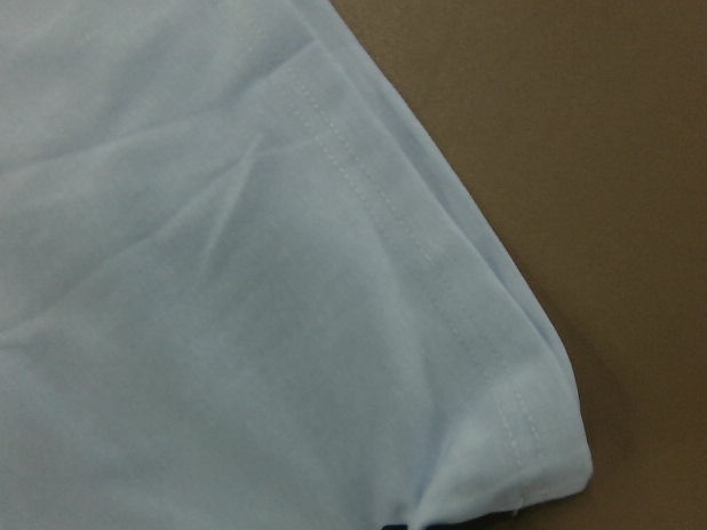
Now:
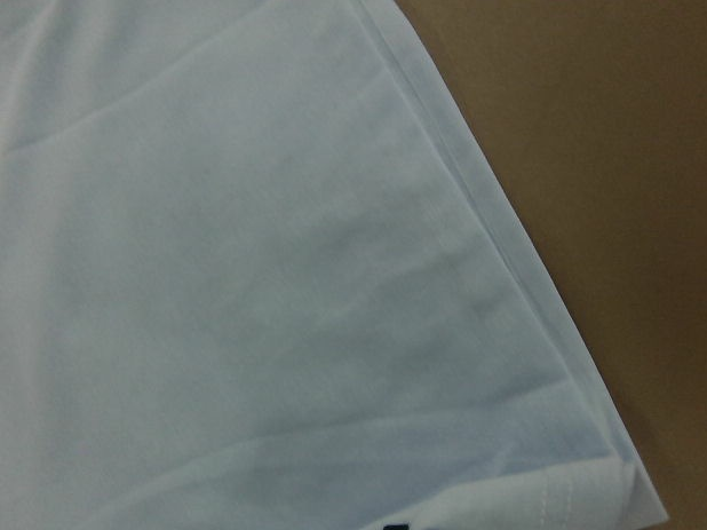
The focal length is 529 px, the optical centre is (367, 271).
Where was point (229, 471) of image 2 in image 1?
out of view
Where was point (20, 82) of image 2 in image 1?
out of view
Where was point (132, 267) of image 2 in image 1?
out of view
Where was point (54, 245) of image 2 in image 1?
out of view
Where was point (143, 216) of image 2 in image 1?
out of view
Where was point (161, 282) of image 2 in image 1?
out of view
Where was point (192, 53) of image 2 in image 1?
out of view
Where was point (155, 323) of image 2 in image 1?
out of view
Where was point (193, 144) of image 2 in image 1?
out of view
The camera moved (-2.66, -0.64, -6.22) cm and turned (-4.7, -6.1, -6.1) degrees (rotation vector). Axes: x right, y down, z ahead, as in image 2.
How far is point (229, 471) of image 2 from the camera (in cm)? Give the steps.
In image 1: out of view, so can't triangulate
Estimated depth ≈ 23.4 cm
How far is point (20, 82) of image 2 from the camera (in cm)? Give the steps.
In image 1: out of view, so can't triangulate
Estimated depth ≈ 26.3 cm
